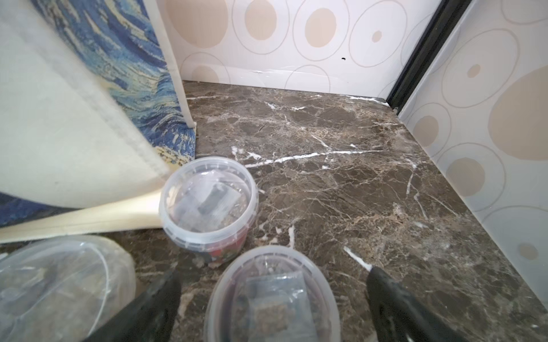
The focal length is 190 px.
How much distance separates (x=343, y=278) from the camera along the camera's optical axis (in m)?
0.173

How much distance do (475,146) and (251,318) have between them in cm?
40.6

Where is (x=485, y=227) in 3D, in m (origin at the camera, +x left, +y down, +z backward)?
(-0.313, 0.078, -0.281)

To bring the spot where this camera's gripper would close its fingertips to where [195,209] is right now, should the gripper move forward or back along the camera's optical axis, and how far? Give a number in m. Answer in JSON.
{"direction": "forward", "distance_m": 0.041}

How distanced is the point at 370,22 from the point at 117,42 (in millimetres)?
403

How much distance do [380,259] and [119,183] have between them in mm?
236

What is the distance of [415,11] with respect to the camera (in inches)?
13.76

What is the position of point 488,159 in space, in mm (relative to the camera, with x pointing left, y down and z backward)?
(-326, -16, -288)

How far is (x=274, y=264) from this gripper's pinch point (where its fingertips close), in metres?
0.021

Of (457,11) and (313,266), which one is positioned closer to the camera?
(313,266)

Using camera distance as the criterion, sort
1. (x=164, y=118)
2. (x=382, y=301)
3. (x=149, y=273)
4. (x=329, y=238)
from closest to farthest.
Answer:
1. (x=382, y=301)
2. (x=149, y=273)
3. (x=329, y=238)
4. (x=164, y=118)

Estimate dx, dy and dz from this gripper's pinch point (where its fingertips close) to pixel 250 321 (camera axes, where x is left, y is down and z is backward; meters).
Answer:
(0.012, 0.023, -0.005)

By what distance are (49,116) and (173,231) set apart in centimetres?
8.2

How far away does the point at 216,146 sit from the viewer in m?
0.263

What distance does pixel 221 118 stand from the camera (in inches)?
12.03

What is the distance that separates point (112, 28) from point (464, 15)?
0.509 m

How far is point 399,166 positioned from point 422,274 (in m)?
0.142

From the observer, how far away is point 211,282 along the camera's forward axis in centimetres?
16.1

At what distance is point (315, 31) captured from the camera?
14.39 inches

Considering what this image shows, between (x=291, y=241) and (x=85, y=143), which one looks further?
(x=291, y=241)

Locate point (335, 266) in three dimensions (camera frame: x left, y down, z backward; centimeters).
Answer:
(-5.9, 8.4, -17.9)

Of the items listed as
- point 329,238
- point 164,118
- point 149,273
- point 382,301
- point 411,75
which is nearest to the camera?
point 382,301

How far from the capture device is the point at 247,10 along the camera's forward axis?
1.115 feet

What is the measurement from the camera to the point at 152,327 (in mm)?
78

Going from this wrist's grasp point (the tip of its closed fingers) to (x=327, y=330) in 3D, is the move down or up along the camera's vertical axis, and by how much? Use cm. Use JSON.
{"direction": "down", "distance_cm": 2.5}

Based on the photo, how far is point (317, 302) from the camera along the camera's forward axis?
10.6 cm

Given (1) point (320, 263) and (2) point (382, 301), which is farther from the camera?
(1) point (320, 263)
